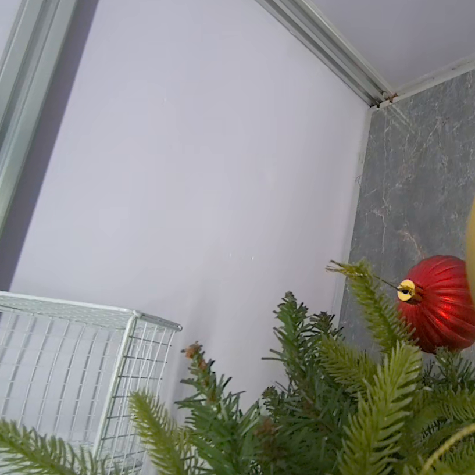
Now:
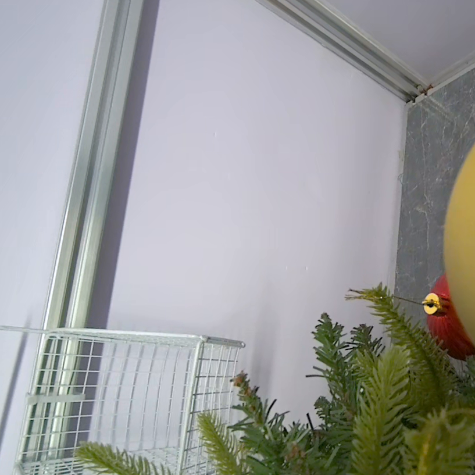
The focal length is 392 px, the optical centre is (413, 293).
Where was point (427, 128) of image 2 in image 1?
[390, 134]
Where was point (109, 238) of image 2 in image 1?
[24, 194]
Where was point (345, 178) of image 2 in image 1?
[301, 171]
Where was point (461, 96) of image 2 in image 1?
[427, 107]
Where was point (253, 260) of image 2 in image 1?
[194, 242]
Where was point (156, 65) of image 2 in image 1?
[103, 15]
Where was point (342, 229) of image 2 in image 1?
[294, 222]
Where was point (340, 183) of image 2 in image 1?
[296, 175]
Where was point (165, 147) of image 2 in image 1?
[104, 105]
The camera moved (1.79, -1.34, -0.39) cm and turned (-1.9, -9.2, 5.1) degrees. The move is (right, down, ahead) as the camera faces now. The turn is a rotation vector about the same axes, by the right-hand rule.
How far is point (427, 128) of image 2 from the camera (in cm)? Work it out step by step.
Match in image 1: (390, 134)
Lens distortion: small, but non-square pixels can throw off triangulation
Depth ~ 63.6 cm
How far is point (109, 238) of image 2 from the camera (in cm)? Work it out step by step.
Match in image 1: (24, 194)
Lens distortion: small, but non-square pixels can throw off triangulation
Depth ~ 40.5 cm
